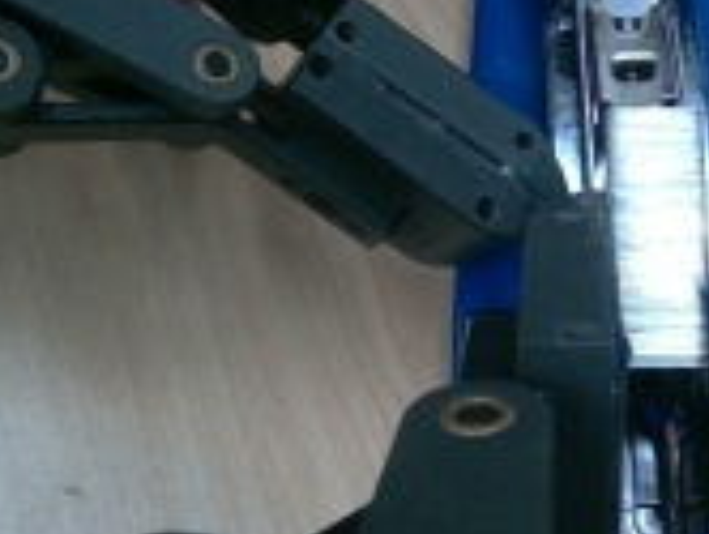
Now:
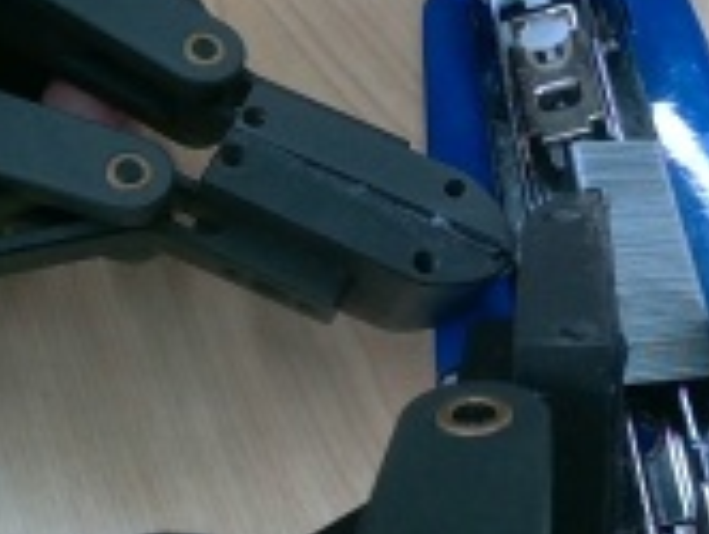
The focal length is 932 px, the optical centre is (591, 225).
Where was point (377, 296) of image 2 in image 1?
[426, 231]
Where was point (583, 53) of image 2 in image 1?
[660, 29]
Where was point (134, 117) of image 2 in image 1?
out of view
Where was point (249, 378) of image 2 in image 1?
[251, 276]
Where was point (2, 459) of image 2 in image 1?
out of view
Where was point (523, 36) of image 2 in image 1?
out of view
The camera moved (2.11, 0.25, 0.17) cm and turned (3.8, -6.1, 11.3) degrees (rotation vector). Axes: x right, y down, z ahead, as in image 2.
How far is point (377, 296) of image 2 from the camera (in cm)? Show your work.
In image 1: (426, 231)
Lens distortion: small
Corrected for the turn = (426, 231) rotated by (-3.8, 6.1, -11.3) degrees = (536, 314)
Disparity in x = 536 - 377 = 159 px
Pixels from centre = 536 - 591 = -55 px
Depth = (focal length × move right - pixels from centre × move ahead) / disparity = (932 × 2.11 - (-55) × 0.17) / 159 = (1966.52 - (-9.35)) / 159 = 1975.87 / 159 = 12.4 cm
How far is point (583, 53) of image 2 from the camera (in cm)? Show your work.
In image 1: (660, 29)
Lens distortion: small
Corrected for the turn = (660, 29) rotated by (-3.8, 6.1, -11.3) degrees = (725, 71)
Disparity in x = 725 - 583 = 142 px
Pixels from centre = 725 - 591 = 134 px
Depth = (focal length × move right - pixels from centre × move ahead) / disparity = (932 × 2.11 - 134 × 0.17) / 142 = (1966.52 - 22.78) / 142 = 1943.74 / 142 = 13.7 cm
